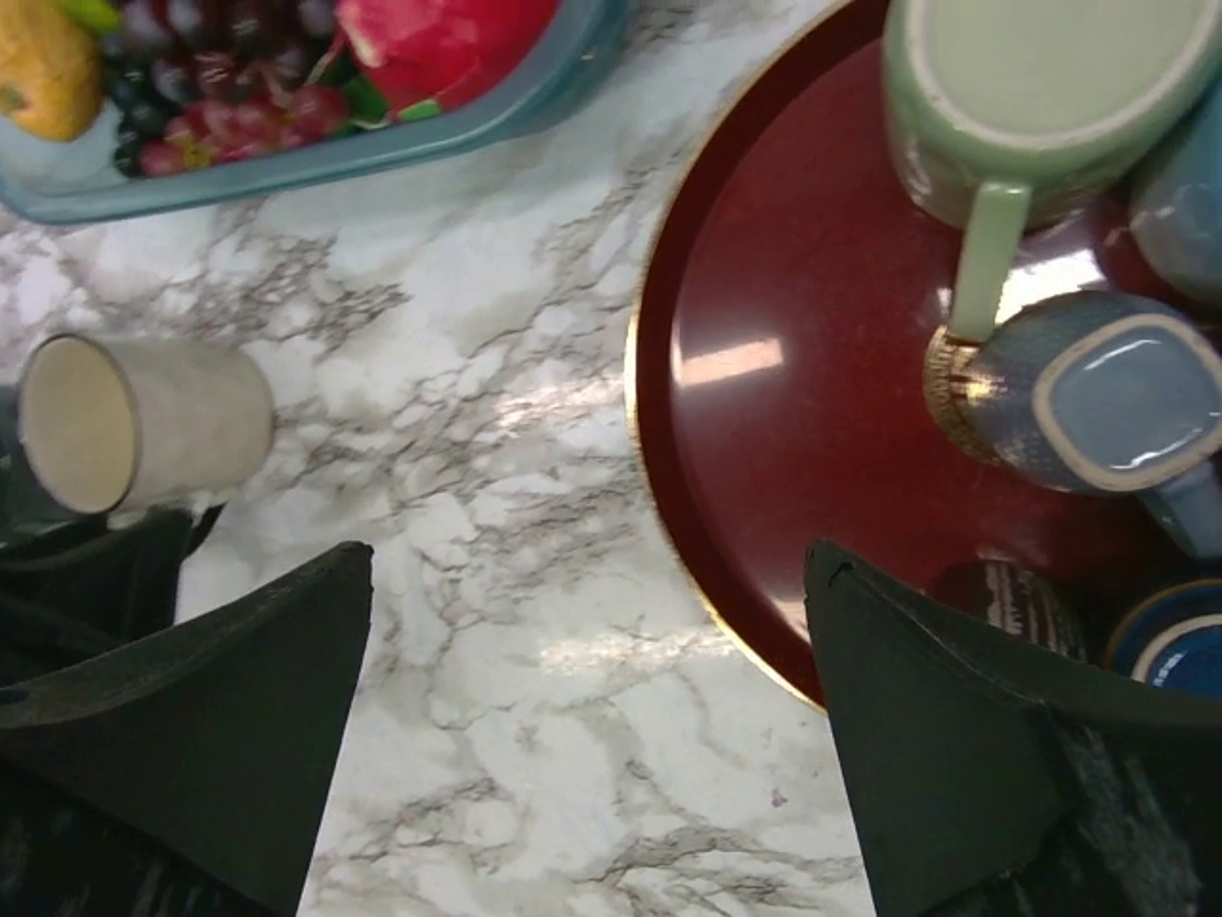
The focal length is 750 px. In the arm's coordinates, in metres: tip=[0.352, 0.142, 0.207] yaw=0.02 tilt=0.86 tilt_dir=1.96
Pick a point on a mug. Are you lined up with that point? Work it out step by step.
Mug: pixel (134, 425)
Spot straight below the gripper: (771, 471)
Gap right in the image ≈ -0.275 m
Gap up in the image ≈ 0.023 m
Image right, in the arm's axes = (cos(yaw), sin(yaw)) = (cos(0.02), sin(0.02)) = (1.000, 0.020)
Image up, in the arm's axes = (-sin(yaw), cos(yaw)) = (-0.020, 1.000)
Move = gap right × image right + gap up × image up = -0.275 × (1.000, 0.020) + 0.023 × (-0.020, 1.000) = (-0.275, 0.017) m
New position = tip + move = (0.352, 0.142) + (-0.275, 0.017) = (0.077, 0.159) m
Distance to move = √((-0.275)² + 0.017²) = 0.276 m
Lined up (within 0.02 m)? 0.276 ≥ 0.02, so no
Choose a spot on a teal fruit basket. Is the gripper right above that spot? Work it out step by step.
Teal fruit basket: pixel (58, 182)
Spot straight below the gripper: (771, 471)
Gap right in the image ≈ -0.349 m
Gap up in the image ≈ 0.146 m
Image right, in the arm's axes = (cos(yaw), sin(yaw)) = (cos(0.02), sin(0.02)) = (1.000, 0.020)
Image up, in the arm's axes = (-sin(yaw), cos(yaw)) = (-0.020, 1.000)
Move = gap right × image right + gap up × image up = -0.349 × (1.000, 0.020) + 0.146 × (-0.020, 1.000) = (-0.352, 0.139) m
New position = tip + move = (0.352, 0.142) + (-0.352, 0.139) = (0.000, 0.281) m
Distance to move = √((-0.352)² + 0.139²) = 0.378 m
Lined up (within 0.02 m)? 0.378 ≥ 0.02, so no
